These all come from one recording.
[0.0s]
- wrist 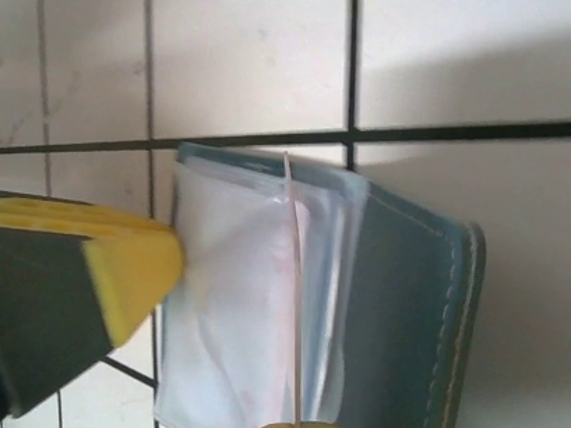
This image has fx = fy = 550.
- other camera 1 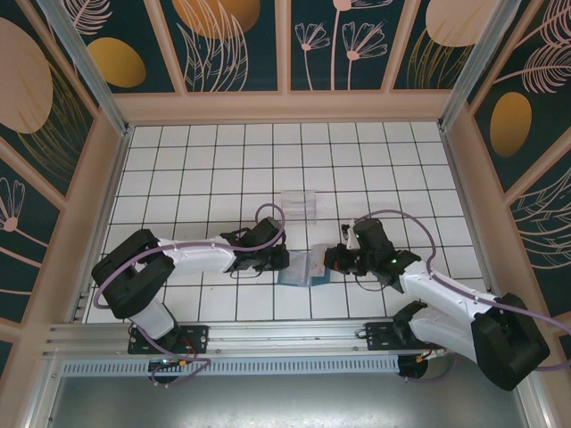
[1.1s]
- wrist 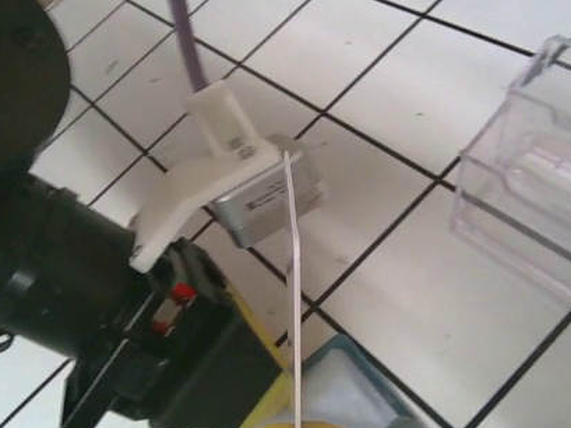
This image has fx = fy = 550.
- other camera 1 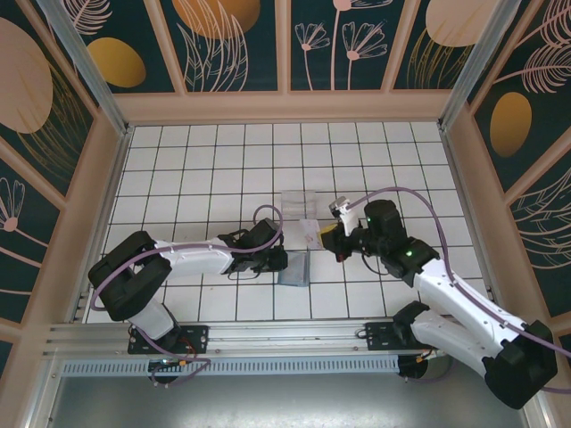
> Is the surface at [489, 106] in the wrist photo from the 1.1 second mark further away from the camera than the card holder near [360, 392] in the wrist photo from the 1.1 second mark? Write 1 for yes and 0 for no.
1
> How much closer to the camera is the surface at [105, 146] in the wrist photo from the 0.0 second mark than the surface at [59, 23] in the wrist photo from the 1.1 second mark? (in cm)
34.5 cm
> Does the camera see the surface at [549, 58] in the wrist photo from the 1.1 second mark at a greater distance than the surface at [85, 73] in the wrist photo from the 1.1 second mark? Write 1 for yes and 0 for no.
0
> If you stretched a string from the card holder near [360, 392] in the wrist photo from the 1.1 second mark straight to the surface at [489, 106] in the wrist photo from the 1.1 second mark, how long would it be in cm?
Around 18.4 cm
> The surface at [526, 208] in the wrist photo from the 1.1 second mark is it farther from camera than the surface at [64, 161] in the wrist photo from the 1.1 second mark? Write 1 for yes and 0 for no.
0
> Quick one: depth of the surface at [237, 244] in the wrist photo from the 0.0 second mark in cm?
Around 16.9 cm
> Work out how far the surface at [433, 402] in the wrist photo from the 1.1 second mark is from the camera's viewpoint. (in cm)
Around 24.8 cm
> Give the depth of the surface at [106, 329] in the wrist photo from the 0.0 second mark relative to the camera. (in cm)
Around 16.2 cm
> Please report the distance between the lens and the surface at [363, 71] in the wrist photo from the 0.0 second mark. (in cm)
Around 14.8 cm
